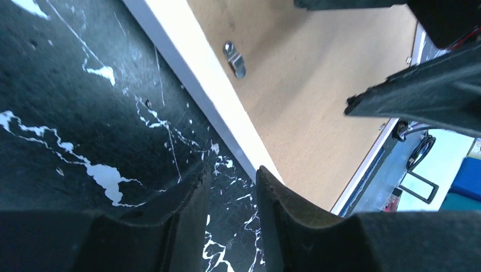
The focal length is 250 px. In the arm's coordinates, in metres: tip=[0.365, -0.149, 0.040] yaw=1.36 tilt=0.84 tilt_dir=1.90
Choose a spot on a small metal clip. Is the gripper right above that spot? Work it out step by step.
Small metal clip: at (232, 55)
Going straight down, the gripper lands at: (209, 153)
Gap right in the picture ~ 0.011 m
Gap up in the picture ~ 0.063 m
Picture right, in the arm's axes = (cos(yaw), sin(yaw)) = (cos(1.36), sin(1.36)) = (0.209, 0.978)
Picture up, in the arm's axes = (-sin(yaw), cos(yaw)) = (-0.978, 0.209)
Move = gap right * picture right + gap up * picture up = 0.011 * (0.209, 0.978) + 0.063 * (-0.978, 0.209) = (-0.059, 0.024) m
New position = tip + move = (0.365, -0.149) + (-0.059, 0.024) = (0.306, -0.125) m
Length of the move = sqrt((-0.059)**2 + 0.024**2) = 0.064 m
Lined up (within 0.02 m)? 0.064 >= 0.02, so no
